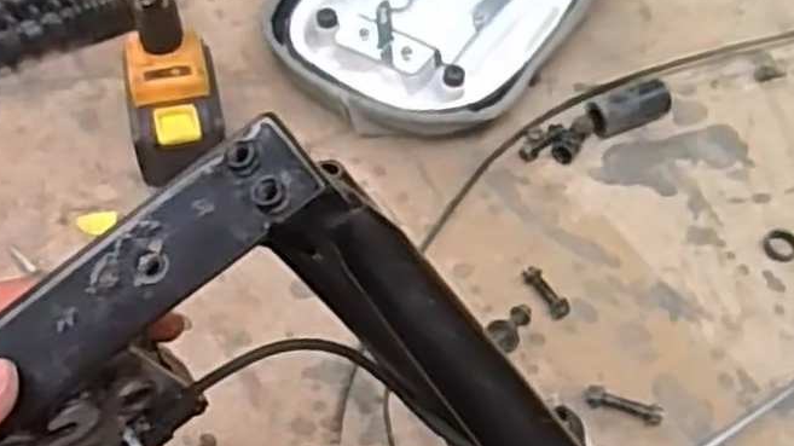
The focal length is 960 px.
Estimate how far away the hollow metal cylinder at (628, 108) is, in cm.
88.6
